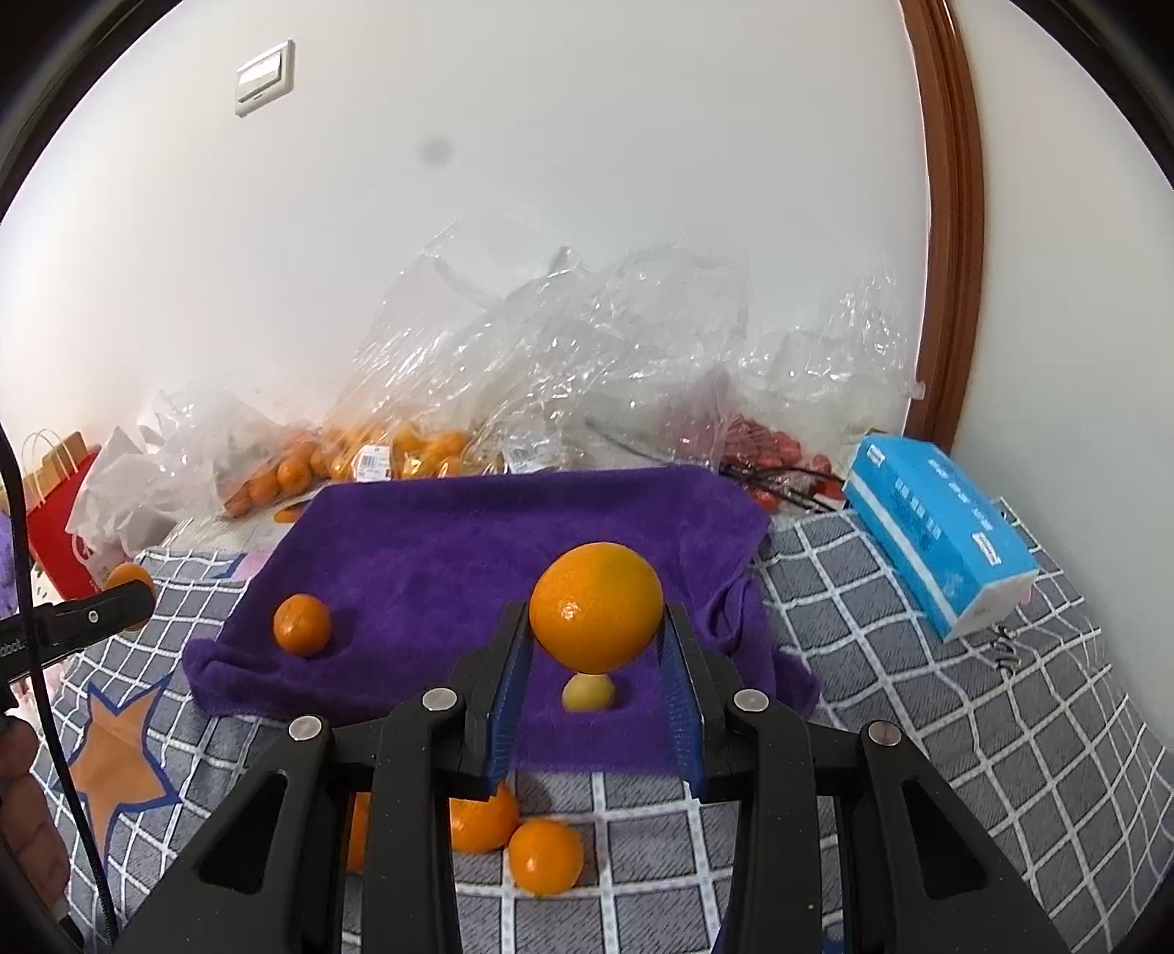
If the photo were rotated a quarter turn clockwise, would the blue tissue pack end up nearer the top or bottom?
bottom

If the image is cropped to the columns between its left edge and the blue tissue pack's center, is the small yellow fruit at column 585, row 693's center inside the crop?
yes

If two balls were rolled at equal speed straight from the camera, one to the orange at column 596, row 604 and one to the blue tissue pack, which object would be hit first, the orange at column 596, row 604 or the blue tissue pack?
the orange

If the camera faces along -z, as in OpenGL, which would have the larger z coordinate, the orange at column 596, row 604 or the blue tissue pack?
the orange

